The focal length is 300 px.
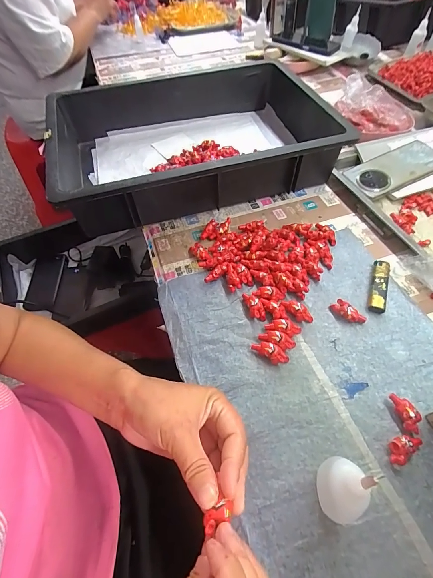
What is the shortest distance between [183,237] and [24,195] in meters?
1.713

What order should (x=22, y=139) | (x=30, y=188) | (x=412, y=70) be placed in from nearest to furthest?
(x=412, y=70)
(x=22, y=139)
(x=30, y=188)

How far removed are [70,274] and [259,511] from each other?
0.659 meters

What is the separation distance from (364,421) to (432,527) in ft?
0.298

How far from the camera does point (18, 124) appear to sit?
1.149 m

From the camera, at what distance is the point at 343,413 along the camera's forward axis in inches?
12.29

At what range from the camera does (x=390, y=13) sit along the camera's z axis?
2.585ft

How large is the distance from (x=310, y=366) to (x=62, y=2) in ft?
5.079

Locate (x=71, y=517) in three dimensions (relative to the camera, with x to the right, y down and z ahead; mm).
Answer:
(-144, 226, 302)

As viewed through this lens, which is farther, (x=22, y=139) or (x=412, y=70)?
(x=22, y=139)

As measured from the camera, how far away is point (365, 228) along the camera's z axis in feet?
1.509

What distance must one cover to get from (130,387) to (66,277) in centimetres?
56.9

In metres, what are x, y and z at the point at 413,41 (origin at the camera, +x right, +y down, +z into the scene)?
(0.488, -0.612, 0.752)

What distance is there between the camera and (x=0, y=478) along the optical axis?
23.2 cm

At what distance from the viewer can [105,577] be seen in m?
0.307

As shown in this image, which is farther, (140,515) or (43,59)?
(43,59)

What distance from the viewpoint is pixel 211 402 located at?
10.37 inches

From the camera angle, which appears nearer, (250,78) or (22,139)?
(250,78)

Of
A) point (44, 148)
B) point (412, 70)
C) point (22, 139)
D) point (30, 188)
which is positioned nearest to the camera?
point (44, 148)

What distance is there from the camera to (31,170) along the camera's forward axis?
4.026 ft

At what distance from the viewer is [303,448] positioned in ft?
0.970

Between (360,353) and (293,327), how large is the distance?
0.079 meters

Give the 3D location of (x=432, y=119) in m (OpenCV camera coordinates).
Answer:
(0.427, -0.335, 0.602)
